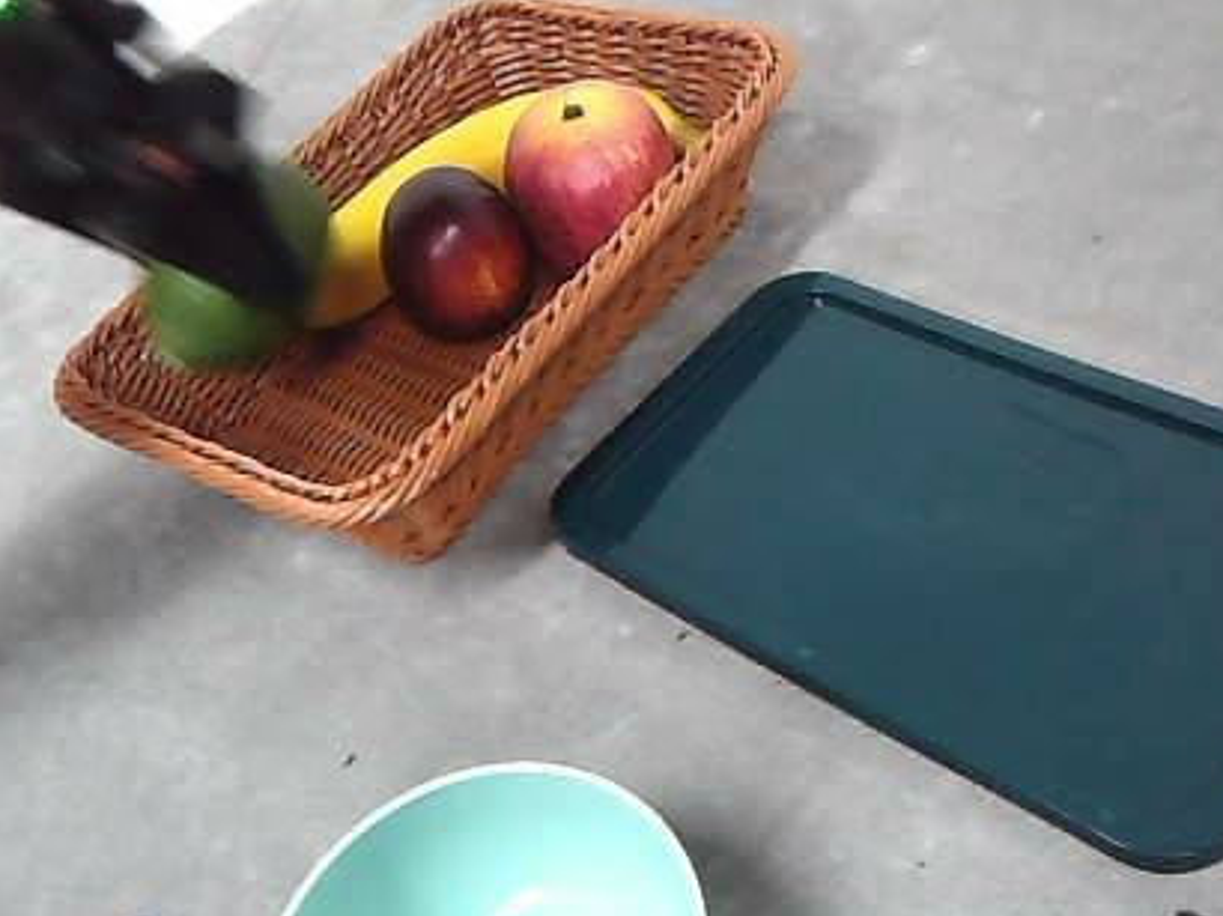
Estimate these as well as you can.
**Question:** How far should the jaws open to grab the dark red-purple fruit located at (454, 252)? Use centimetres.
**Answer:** 5.6 cm.

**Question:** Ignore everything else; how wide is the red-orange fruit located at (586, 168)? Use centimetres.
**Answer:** 6.6 cm.

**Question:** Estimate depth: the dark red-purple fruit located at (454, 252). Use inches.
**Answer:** 20.6 in.

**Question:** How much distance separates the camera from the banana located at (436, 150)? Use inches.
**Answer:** 22.9 in.

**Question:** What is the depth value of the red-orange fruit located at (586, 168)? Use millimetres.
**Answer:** 518 mm.

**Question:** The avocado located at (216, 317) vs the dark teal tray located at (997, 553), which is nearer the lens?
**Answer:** The dark teal tray.

